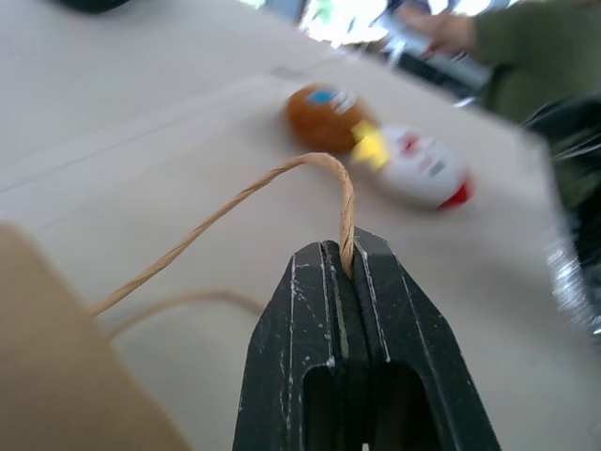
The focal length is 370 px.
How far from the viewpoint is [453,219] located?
34.7 cm

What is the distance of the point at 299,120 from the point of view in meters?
0.340

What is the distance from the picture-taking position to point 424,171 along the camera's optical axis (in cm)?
32.3

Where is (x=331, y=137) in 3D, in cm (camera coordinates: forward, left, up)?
(34.3, -2.9, 8.2)

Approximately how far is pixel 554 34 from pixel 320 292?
1.140 m

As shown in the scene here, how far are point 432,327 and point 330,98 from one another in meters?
0.314

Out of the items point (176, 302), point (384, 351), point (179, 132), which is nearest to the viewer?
point (384, 351)

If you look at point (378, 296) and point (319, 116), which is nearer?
point (378, 296)

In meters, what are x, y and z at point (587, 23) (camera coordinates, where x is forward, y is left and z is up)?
(0.854, -0.667, 0.474)

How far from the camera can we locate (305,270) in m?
0.075

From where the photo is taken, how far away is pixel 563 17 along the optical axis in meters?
0.877

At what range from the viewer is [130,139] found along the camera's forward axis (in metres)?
0.283

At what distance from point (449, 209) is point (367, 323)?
12.96 inches

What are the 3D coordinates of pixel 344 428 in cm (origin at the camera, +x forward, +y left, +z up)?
(6.0, -0.7, -3.3)

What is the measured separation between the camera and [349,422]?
0.061 m

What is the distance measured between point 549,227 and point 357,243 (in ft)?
1.359

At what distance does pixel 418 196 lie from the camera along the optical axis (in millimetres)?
331

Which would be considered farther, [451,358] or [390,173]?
[390,173]

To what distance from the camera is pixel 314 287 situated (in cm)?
6.9

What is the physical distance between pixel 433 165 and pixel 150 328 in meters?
0.262

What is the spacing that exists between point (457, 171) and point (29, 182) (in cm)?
32.4

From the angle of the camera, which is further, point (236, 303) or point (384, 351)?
point (236, 303)

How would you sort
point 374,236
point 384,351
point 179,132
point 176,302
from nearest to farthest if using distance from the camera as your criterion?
point 384,351
point 374,236
point 176,302
point 179,132
